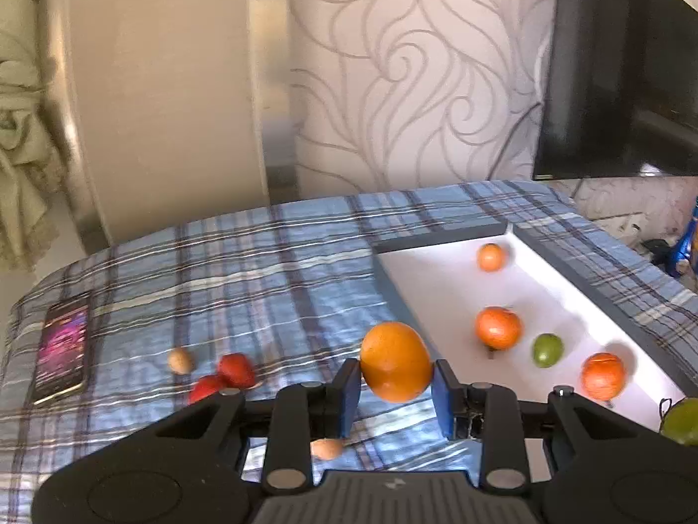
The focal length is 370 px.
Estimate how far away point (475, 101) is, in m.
0.635
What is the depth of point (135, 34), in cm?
32.3
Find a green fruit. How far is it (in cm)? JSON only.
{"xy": [548, 347], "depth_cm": 27.2}
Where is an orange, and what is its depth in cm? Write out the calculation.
Pixel: (393, 356)
Endpoints: (381, 323), (408, 400)
Size in pixels = sqrt((408 - 381)^2 + (400 - 323)^2) = 82 px
Real size: about 3.4 cm
Depth = focal length * real size / size in pixels = 370 * 3.4 / 82 = 15.3 cm
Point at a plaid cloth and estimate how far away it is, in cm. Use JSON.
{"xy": [277, 284], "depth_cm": 37.3}
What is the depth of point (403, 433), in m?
0.244
